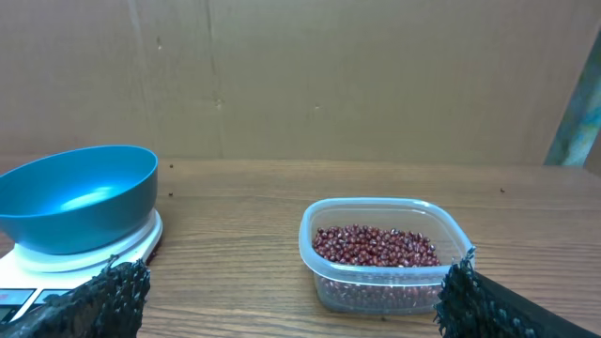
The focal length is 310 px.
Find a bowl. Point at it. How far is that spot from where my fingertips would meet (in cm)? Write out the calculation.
Where the fingertips would meet: pixel (297, 279), depth ≈ 9.5 cm
Bowl: pixel (372, 290), depth ≈ 26.0 cm
Forward = object depth - fingertip depth = 26.0 - 9.5 = 16.5 cm
Right of the fingertips ≈ 6.4 cm
Down from the fingertips ≈ 7.1 cm
Total distance = √(forward² + right² + down²) = √(16.5² + 6.4² + 7.1²) = 19.1 cm
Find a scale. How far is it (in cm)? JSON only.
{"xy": [40, 275], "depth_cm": 30.6}
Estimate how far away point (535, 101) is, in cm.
56.3
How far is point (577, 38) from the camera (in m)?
0.514
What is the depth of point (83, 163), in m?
0.404
